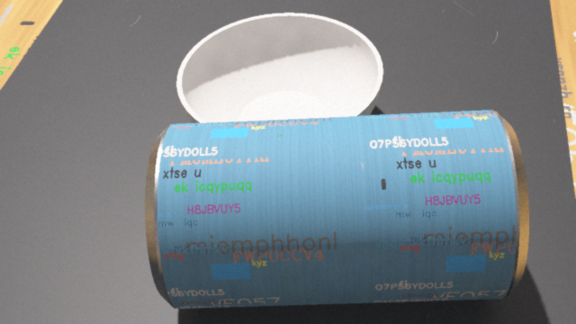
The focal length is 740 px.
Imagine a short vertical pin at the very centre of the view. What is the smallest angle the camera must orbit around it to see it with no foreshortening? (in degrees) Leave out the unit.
45

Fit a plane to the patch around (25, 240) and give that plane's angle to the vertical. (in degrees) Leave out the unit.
90

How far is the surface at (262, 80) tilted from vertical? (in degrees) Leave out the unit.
56

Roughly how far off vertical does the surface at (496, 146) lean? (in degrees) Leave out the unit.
83

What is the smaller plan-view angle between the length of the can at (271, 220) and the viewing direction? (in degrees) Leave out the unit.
86

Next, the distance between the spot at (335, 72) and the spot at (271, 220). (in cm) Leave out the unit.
14

